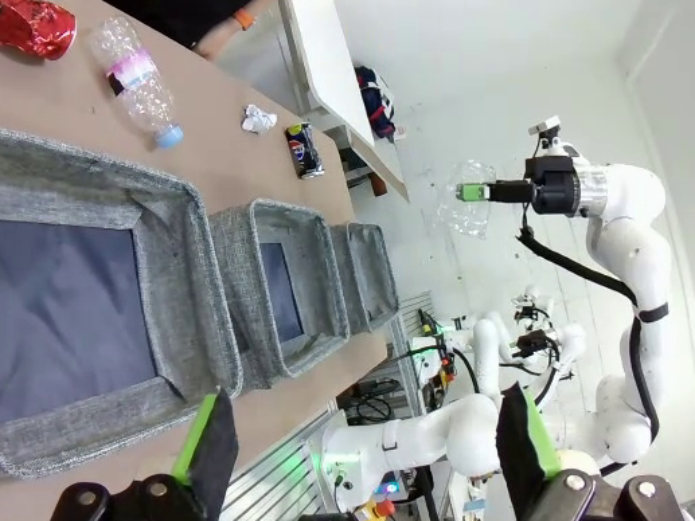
Tell me the distance between the camera and pixel x=467, y=148.
a. 144.1 inches
b. 65.8 inches
a.
am i right that pixel x=605, y=351 is further from camera than pixel x=237, y=512
a. No
b. Yes
b.
Depth to pixel x=106, y=480, please.
a. 4.7 inches
b. 2.7 inches
c. 8.1 inches
d. 14.1 inches
d.
Depth to pixel x=511, y=359, please.
a. 379.3 inches
b. 85.3 inches
c. 179.9 inches
b.
Pixel x=589, y=185 further away than pixel x=610, y=500?
a. Yes
b. No
a.
From pixel x=511, y=359, how far is pixel x=605, y=351?
a. 32.9 inches
b. 67.6 inches
b.
